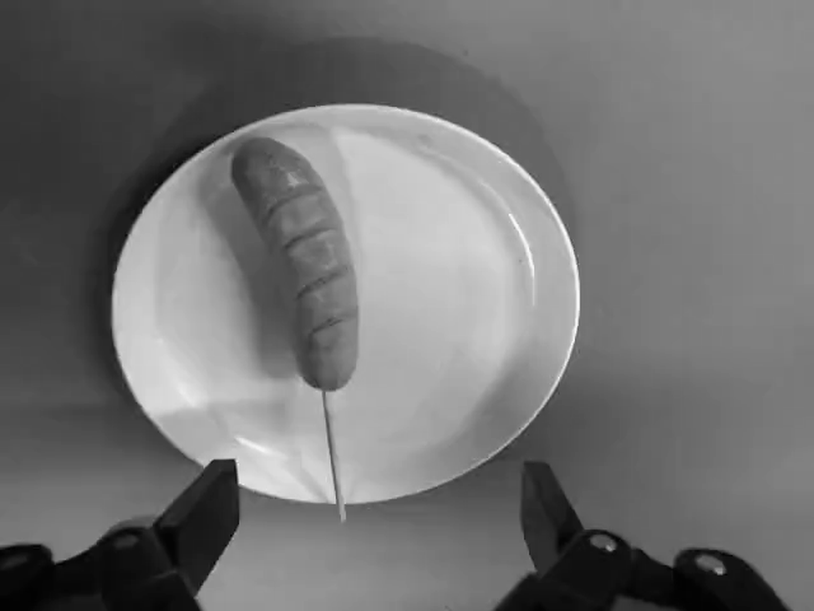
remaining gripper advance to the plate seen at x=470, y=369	8.4 cm.
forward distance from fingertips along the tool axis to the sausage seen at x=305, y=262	2.5 cm.
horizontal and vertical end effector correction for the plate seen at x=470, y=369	3.6 cm to the right and 1.3 cm up.
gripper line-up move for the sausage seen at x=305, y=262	2.8 cm to the left and 6.5 cm up.
